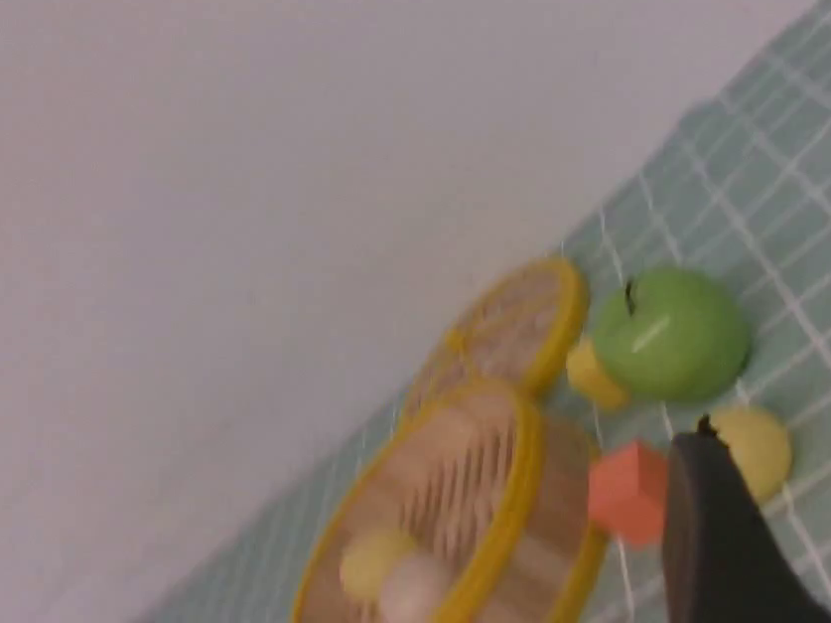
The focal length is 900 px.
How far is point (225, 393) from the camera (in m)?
0.91
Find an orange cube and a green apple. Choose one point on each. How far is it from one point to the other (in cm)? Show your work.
Orange cube: pixel (629, 472), depth ≈ 45.8 cm
Green apple: pixel (669, 331), depth ≈ 48.0 cm
Difference in the image plane ≈ 7.5 cm
Depth difference = 48.0 - 45.8 = 2.2 cm
Distance = √(difference in the image plane² + depth difference²) = √(7.5² + 2.2²) = 7.8 cm
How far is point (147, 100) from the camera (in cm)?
75.5
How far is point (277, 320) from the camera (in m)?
0.86
